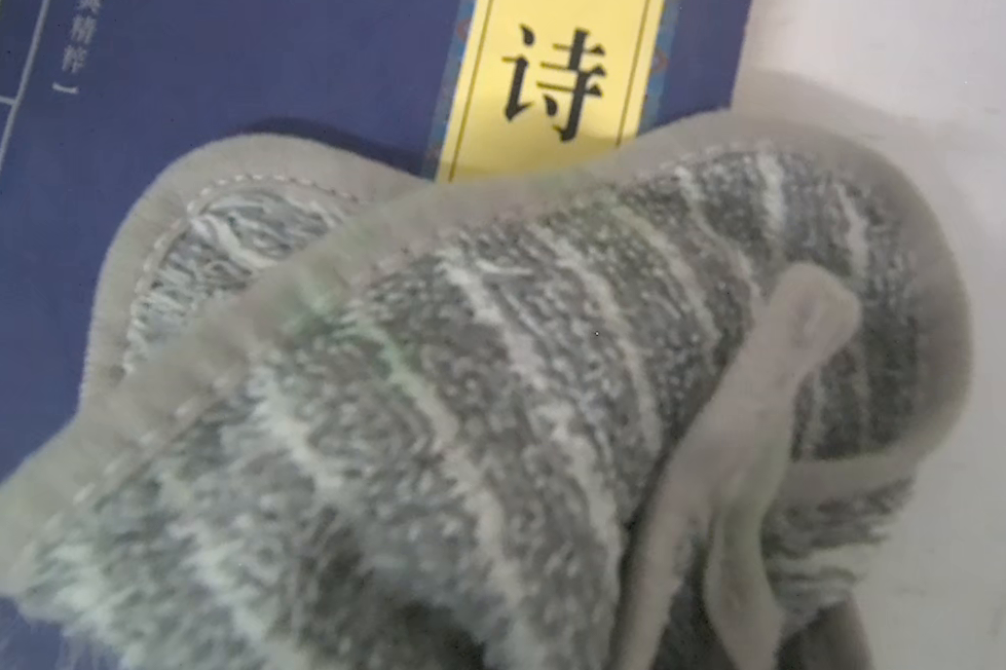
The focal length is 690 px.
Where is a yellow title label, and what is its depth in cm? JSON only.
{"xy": [553, 75], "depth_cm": 11.8}
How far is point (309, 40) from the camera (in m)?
0.126
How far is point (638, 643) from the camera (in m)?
0.078
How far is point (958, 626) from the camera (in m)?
0.109
